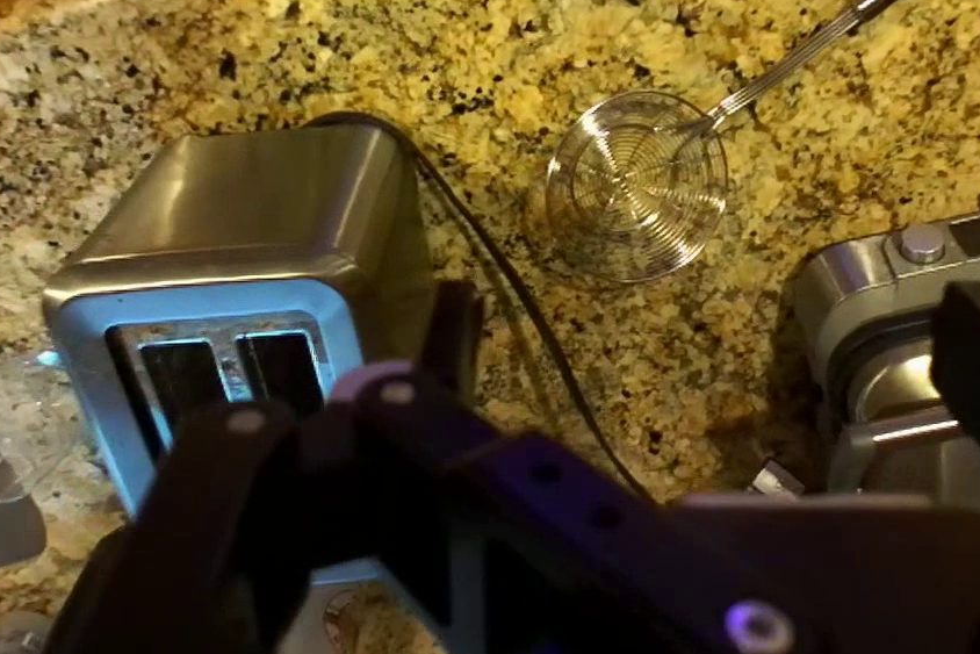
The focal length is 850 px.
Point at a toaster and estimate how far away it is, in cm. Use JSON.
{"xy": [243, 286], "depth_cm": 46.0}
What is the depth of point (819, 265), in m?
0.681
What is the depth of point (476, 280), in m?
0.695
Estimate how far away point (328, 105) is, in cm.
62.0
